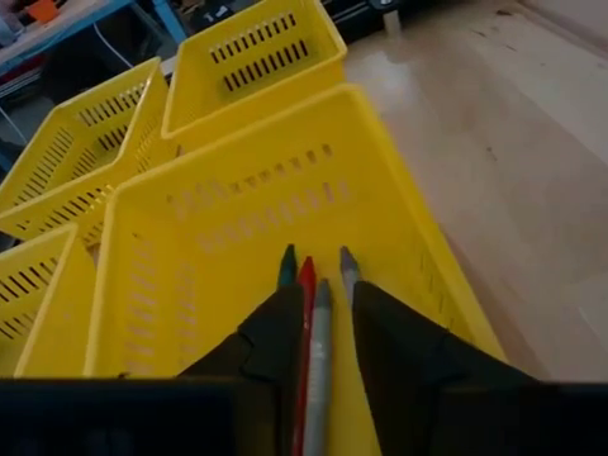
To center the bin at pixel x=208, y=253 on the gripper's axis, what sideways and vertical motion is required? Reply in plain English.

Move 0.057 meters left and 0.026 meters down.

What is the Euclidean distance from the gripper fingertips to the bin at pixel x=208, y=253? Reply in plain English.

Around 0.114 meters, I'd say.

